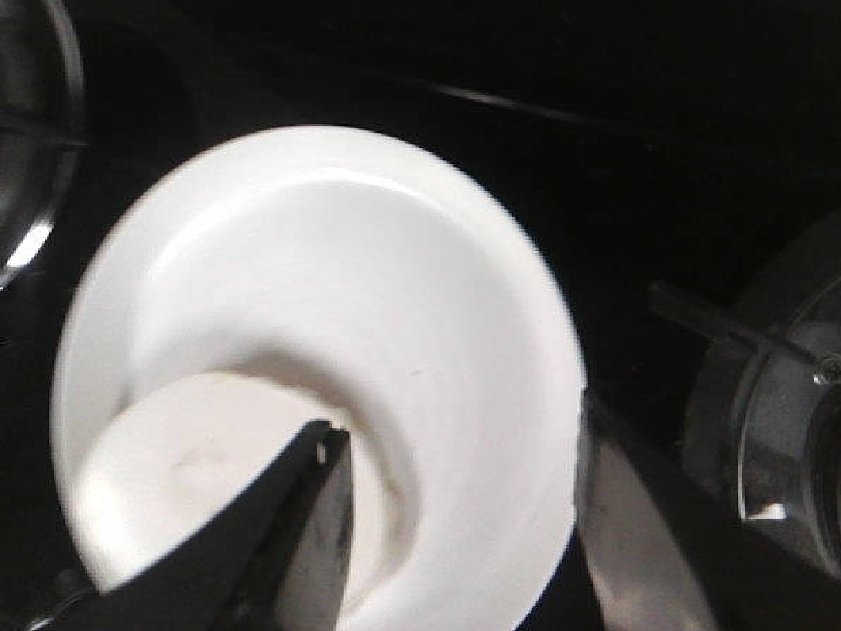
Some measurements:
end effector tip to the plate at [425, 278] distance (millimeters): 119
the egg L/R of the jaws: left
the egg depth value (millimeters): 250
